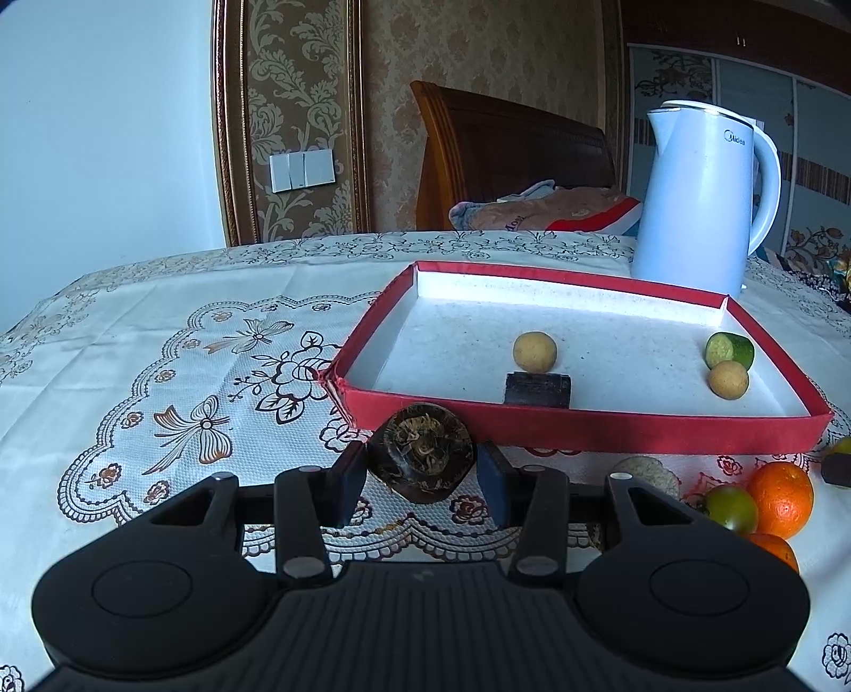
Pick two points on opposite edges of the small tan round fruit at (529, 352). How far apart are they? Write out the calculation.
Physical size ≈ 3.0 cm
Edge pixels: (512, 352), (557, 352)
Size in the image = 557 − 512 = 45 px
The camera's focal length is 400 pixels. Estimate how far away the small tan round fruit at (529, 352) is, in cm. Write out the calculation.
Distance = focal length × physical size / size in the image = 400 × 3.0 / 45 = 26.7 cm
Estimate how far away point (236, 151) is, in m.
0.710
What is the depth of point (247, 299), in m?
0.385
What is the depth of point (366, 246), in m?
0.537
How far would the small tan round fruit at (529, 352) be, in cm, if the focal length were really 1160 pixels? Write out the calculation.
Distance = focal length × physical size / size in the image = 1160 × 3.0 / 45 = 77.3 cm
